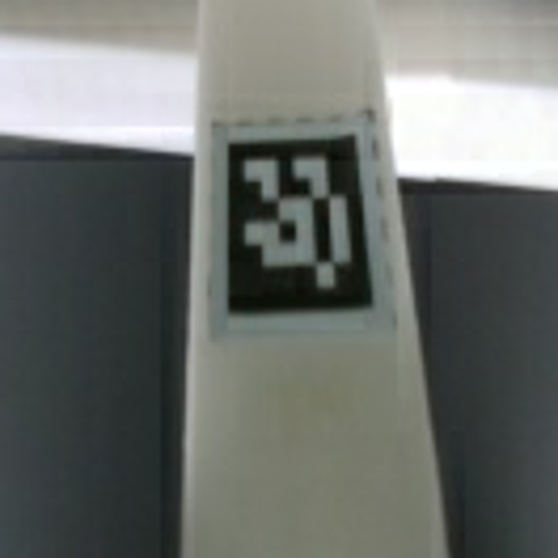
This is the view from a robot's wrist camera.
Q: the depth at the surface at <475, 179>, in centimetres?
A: About 20.6 centimetres
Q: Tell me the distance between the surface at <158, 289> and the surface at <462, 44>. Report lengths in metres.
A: About 0.136 metres
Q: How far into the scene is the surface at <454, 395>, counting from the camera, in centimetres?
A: About 29.1 centimetres
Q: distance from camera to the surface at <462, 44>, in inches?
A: About 8.0 inches
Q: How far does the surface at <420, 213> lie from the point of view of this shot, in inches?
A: About 10.0 inches
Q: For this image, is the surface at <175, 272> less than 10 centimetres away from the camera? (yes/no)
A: No
